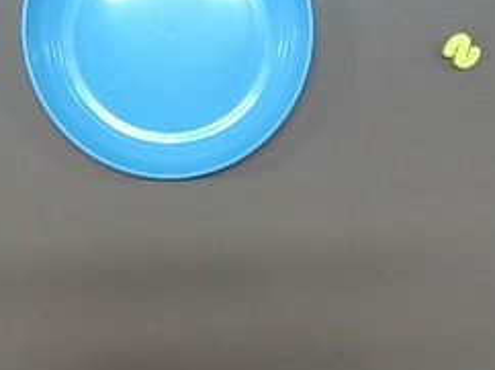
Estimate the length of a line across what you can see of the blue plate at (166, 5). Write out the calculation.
Physical size ≈ 19.7 cm
Opposite edges: (23, 29), (311, 29)
Size in the image = 311 − 23 = 288 px
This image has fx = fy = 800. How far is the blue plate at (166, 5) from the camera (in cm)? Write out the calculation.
Depth = focal length × physical size ÷ size in the image = 800 × 19.7 ÷ 288 = 54.7 cm
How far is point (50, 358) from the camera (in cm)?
60.9
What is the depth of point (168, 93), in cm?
56.0
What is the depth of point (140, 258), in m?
0.592
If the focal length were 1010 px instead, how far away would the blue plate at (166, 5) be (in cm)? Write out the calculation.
Depth = focal length × physical size ÷ size in the image = 1010 × 19.7 ÷ 288 = 69.1 cm
